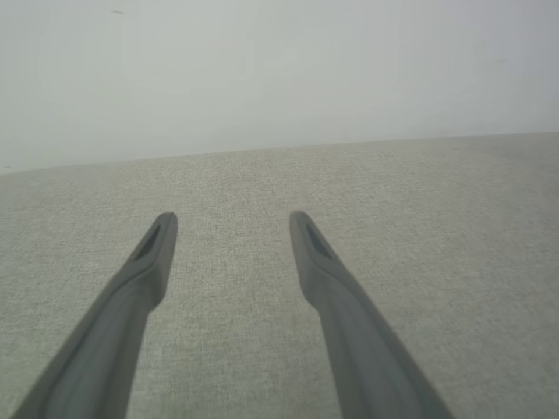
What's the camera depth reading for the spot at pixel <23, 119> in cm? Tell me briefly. I'd estimate 43.0cm.
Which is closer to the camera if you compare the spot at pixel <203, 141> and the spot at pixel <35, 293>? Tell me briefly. Looks like the spot at pixel <35, 293>.
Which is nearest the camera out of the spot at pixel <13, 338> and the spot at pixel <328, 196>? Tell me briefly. The spot at pixel <13, 338> sits closer.
